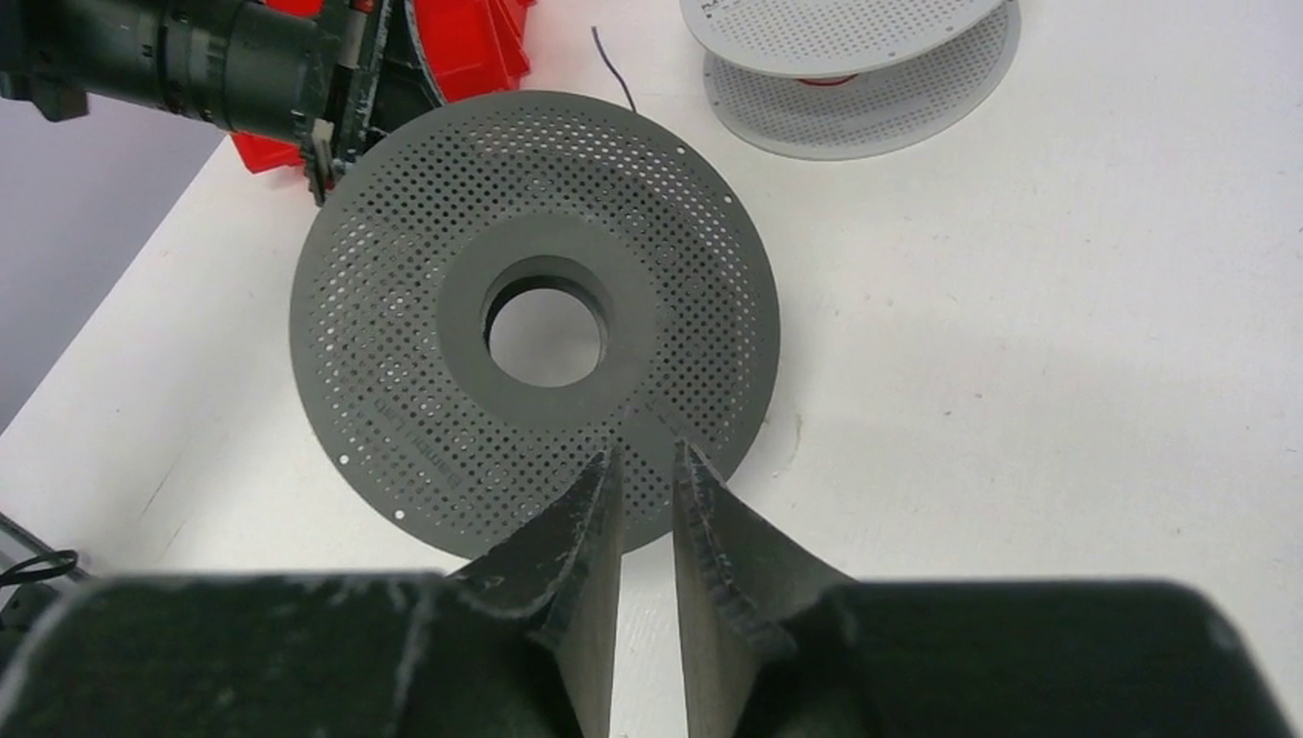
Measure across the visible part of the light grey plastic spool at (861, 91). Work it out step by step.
True size ≈ 17.4 cm
Opposite edges: (720, 117), (1010, 65)
Apparent size = √((1010 - 720)² + (117 - 65)²) = 295 px
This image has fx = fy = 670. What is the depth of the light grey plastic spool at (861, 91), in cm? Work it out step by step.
Depth = focal length × true size / apparent size = 670 × 17.4 / 295 = 39.5 cm
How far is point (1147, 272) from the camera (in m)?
0.314
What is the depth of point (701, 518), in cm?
9.6
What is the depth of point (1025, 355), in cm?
31.6
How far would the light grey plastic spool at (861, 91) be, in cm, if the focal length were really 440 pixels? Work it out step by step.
Depth = focal length × true size / apparent size = 440 × 17.4 / 295 = 26.0 cm
